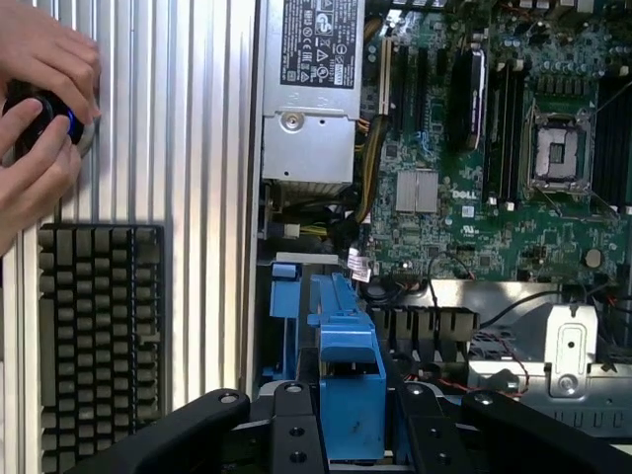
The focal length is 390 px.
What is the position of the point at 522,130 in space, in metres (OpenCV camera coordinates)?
(0.226, -0.120, 0.419)

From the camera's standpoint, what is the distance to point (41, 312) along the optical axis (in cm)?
39.8

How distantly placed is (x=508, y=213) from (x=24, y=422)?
0.594 metres

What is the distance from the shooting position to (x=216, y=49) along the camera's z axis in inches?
16.82

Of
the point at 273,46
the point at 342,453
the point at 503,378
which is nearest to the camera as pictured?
the point at 342,453

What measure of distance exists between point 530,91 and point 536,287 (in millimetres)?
219

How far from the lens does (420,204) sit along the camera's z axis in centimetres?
41.3

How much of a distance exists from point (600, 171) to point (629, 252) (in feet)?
0.318

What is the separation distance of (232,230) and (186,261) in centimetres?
6.3

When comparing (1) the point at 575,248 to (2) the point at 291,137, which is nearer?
(2) the point at 291,137

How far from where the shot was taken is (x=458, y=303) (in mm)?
442

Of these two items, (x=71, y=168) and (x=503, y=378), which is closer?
(x=503, y=378)

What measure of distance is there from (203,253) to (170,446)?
368mm

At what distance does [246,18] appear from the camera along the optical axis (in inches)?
16.79

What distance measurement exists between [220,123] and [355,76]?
0.701 ft

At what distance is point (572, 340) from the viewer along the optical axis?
0.351 metres

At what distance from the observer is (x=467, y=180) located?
42.3cm

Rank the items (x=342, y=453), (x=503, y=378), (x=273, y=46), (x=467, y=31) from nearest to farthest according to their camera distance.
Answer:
(x=342, y=453) → (x=273, y=46) → (x=503, y=378) → (x=467, y=31)

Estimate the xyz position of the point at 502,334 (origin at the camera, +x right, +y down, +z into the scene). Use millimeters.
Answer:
(201, 100, 416)

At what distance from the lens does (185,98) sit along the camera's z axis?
429mm

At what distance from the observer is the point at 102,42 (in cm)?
42.1

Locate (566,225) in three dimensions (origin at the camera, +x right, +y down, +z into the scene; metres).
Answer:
(0.280, -0.018, 0.430)
